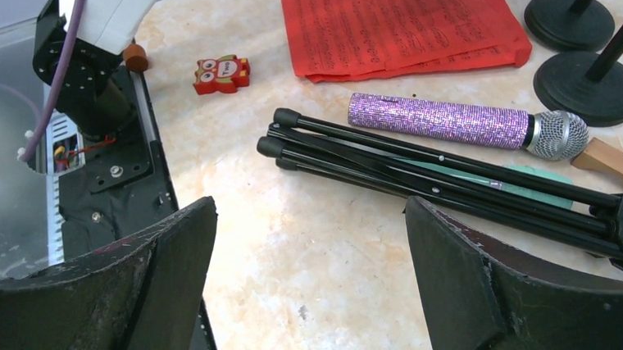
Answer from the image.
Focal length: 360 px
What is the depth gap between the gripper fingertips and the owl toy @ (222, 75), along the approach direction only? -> 0.295 m
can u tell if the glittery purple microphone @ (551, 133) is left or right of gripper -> Right
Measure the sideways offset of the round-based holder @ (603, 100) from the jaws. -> Right 0.317 m
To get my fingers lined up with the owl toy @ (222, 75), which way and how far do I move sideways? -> Left 0.122 m
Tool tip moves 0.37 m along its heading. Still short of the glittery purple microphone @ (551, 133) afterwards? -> No
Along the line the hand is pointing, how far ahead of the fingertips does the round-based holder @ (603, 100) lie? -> 0.215 m
